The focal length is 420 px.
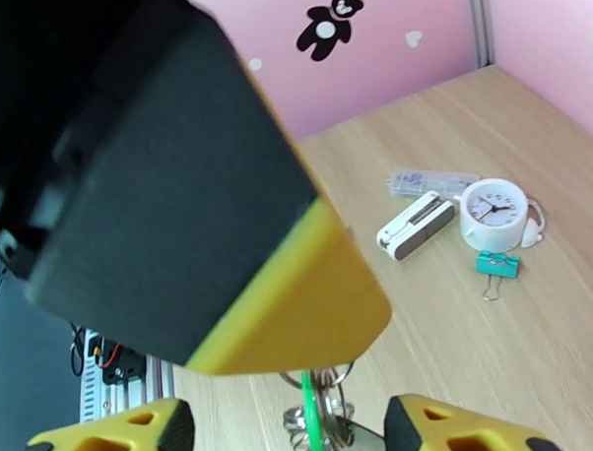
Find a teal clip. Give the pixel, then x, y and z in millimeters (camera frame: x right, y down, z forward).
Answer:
(497, 265), at (229, 47, 429)

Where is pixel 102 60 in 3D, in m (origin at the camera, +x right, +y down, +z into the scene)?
(-0.033, -0.028, 0.061)

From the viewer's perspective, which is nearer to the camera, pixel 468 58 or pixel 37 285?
pixel 37 285

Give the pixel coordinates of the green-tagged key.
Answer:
(310,424)

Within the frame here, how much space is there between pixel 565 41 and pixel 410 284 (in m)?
0.467

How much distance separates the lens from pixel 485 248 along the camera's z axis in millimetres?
452

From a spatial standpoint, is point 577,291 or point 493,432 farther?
point 577,291

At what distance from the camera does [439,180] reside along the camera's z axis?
0.539m

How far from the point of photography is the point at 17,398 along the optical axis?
0.509 metres

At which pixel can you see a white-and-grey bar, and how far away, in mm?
(415, 225), 489 mm

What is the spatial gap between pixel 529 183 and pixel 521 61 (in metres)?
0.309

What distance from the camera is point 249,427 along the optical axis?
40.6 cm

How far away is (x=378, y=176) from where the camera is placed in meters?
0.604

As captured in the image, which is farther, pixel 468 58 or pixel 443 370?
pixel 468 58

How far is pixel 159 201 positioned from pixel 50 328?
69.1 centimetres

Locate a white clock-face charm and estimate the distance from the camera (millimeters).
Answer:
[494,213], 455 millimeters

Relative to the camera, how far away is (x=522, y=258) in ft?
1.436

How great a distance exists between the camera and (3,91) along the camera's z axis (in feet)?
0.162

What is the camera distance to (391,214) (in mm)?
550

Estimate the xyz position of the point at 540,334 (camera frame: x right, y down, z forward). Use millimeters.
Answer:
(259, 117, 369)

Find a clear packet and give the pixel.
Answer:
[432, 181]

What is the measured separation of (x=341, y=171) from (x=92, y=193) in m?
0.590
